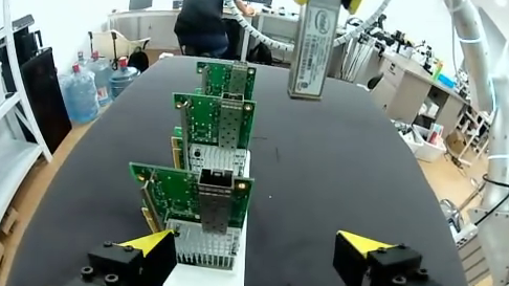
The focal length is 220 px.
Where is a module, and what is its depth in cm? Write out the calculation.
Position in the image: (221, 75)
Edges: (202, 80), (255, 80)
Apparent span = 255 - 202 = 53 px
Actual span ≈ 5.6 cm
Depth = focal length * actual span / apparent span = 220 * 5.6 / 53 = 23.2 cm
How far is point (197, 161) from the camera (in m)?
0.193
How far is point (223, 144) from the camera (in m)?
0.180
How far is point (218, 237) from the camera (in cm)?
13.8
